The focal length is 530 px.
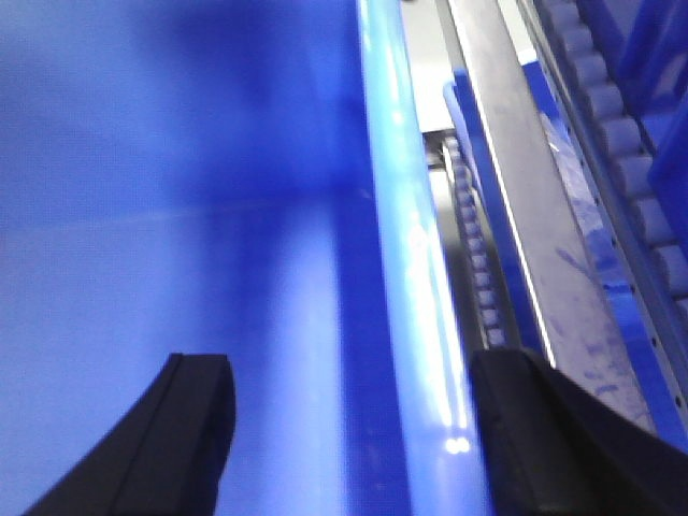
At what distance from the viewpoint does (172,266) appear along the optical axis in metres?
0.341

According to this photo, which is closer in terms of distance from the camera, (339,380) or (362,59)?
(362,59)

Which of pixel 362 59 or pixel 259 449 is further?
pixel 259 449

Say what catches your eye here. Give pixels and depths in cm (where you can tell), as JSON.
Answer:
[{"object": "steel rail", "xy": [515, 195], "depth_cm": 34.4}, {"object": "small roller track", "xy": [473, 237]}, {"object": "blue bin", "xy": [415, 324], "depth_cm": 14.3}]

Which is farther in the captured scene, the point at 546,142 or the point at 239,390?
the point at 546,142

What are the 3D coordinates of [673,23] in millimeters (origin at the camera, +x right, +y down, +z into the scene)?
(190, -127, 309)

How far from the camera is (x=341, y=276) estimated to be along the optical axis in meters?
0.332

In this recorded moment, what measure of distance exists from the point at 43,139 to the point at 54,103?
1.19 inches

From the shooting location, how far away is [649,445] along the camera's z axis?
7.9 cm

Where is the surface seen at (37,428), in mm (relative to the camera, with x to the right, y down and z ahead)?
(-171, 104, 299)

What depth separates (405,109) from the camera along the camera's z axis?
0.592ft

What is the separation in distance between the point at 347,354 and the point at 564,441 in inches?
8.91

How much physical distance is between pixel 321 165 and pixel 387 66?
14.8 cm

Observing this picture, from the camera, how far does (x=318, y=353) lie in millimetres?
309

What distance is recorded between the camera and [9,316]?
337 mm

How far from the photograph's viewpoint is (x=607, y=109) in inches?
15.22

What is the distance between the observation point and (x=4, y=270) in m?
0.295

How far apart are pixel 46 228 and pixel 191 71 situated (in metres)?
0.178
